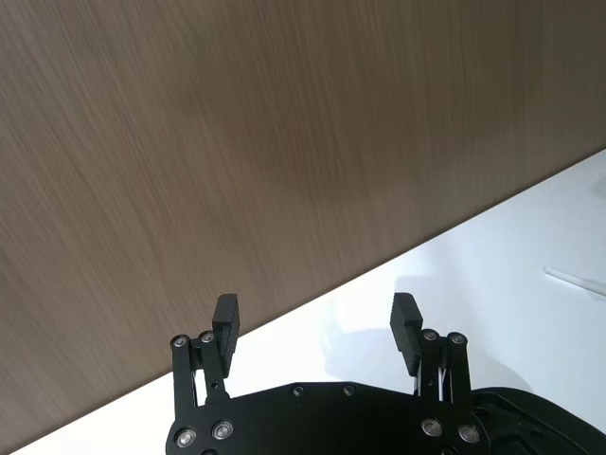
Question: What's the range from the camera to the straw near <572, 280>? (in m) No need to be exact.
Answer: The image puts the straw near <572, 280> at a depth of 0.36 m.

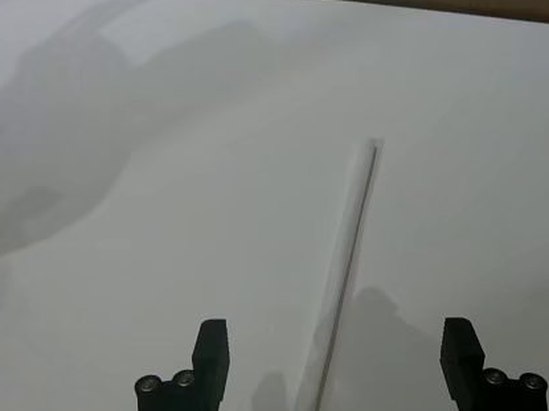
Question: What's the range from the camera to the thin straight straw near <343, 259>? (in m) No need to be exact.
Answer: The image puts the thin straight straw near <343, 259> at a depth of 0.24 m.

